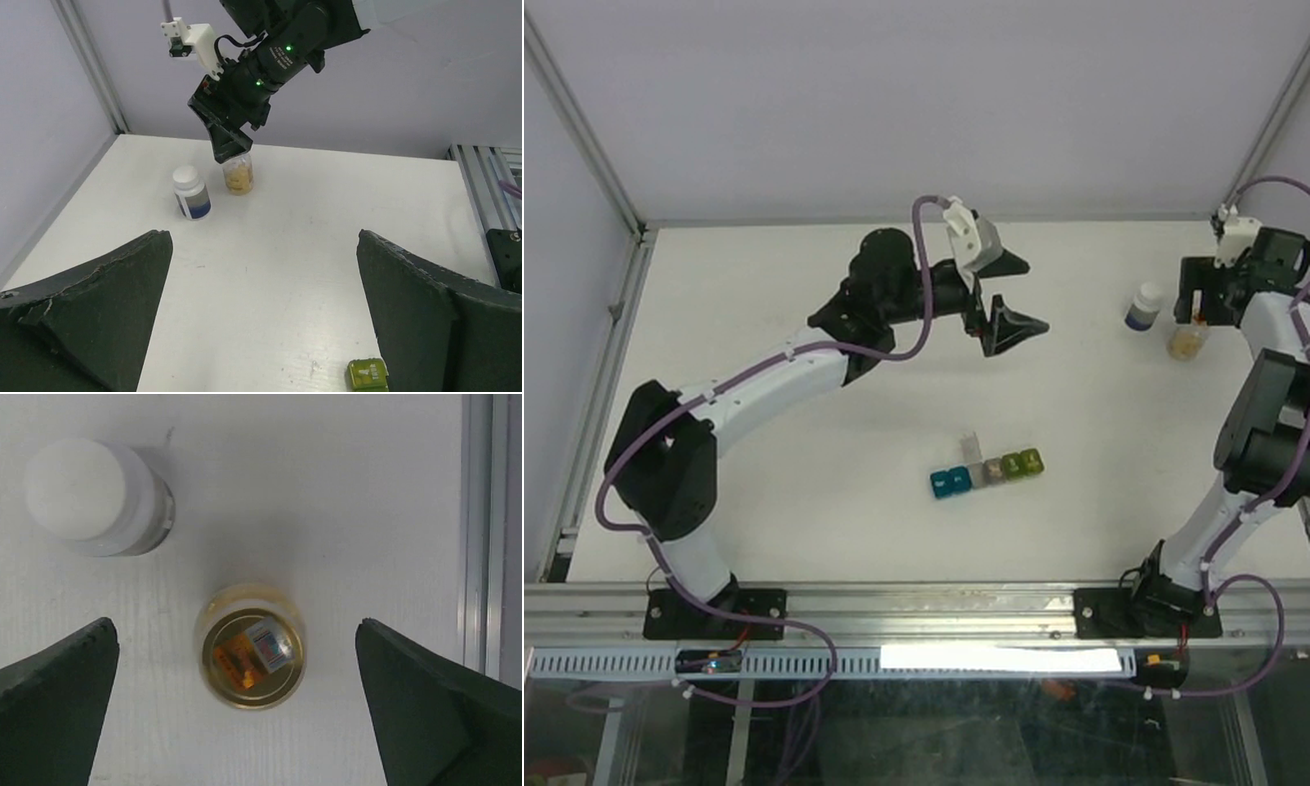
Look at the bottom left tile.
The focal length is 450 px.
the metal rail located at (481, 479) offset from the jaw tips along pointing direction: 13 centimetres
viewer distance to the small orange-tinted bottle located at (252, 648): 16 centimetres
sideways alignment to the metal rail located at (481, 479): Right: 14 centimetres
